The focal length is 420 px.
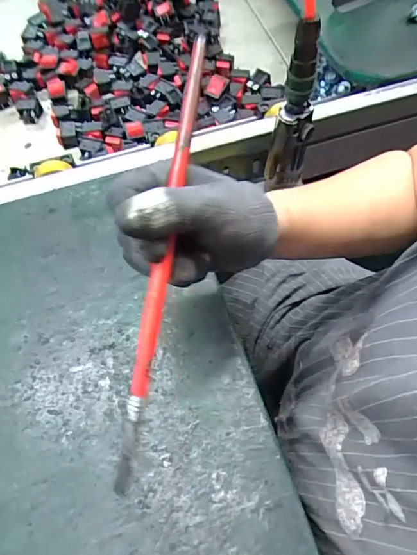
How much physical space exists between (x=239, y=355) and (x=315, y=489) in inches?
4.96

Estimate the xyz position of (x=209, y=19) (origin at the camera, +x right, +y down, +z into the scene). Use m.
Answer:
(0.001, -0.400, 0.656)

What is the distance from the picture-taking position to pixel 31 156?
58.7 centimetres

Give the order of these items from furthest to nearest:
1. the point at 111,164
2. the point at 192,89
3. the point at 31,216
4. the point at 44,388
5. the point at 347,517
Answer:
the point at 111,164 > the point at 31,216 > the point at 44,388 > the point at 347,517 > the point at 192,89

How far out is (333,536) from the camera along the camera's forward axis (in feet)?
1.037

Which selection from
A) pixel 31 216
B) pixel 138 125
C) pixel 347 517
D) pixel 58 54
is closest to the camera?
pixel 347 517

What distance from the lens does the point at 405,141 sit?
57.8 cm

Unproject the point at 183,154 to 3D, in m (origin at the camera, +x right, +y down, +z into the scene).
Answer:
(-0.015, -0.073, 0.250)

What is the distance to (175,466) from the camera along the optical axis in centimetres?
32.3

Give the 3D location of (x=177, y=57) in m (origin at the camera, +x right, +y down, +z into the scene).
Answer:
(-0.046, -0.328, 0.630)

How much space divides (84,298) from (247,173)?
0.885ft

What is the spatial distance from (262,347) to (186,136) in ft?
1.194

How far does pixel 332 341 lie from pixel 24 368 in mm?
268

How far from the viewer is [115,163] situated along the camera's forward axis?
50.0cm

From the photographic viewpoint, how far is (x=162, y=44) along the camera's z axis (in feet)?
2.135

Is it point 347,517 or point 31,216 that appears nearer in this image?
point 347,517

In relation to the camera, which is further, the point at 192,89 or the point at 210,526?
the point at 210,526

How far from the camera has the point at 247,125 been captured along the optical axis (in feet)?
1.758

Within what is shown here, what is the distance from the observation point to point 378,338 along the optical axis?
0.920ft

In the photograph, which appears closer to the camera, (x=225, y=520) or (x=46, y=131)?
(x=225, y=520)

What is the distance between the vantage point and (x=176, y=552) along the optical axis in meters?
0.299

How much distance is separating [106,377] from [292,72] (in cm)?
31.8

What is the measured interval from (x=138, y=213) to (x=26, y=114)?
0.494m
